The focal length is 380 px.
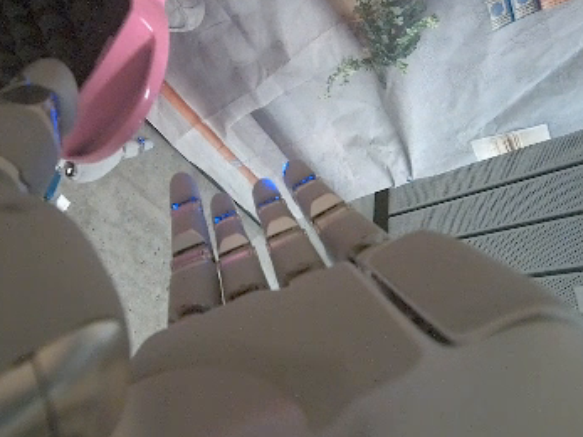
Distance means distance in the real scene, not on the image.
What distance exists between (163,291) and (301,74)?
592 millimetres

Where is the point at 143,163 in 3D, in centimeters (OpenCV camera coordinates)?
(-40.4, -13.6, 97.0)

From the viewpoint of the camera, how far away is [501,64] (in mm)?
724

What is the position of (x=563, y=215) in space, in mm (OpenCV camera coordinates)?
(933, -13, 1474)

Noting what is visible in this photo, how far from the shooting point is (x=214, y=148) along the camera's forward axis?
40.61 inches

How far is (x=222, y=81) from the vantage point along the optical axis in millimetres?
842

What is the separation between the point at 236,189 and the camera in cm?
115.5

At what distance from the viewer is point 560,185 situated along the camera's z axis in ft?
5.022

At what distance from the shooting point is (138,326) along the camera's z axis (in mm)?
875

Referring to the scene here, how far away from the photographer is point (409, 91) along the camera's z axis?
78.4cm

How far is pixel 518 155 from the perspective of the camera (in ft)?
5.542

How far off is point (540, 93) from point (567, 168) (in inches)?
37.72

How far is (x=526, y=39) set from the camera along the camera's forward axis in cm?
68.1

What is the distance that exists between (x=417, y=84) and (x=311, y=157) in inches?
12.08

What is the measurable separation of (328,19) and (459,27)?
0.744 feet

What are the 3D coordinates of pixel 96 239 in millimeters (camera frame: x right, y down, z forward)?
(-463, 46, 836)
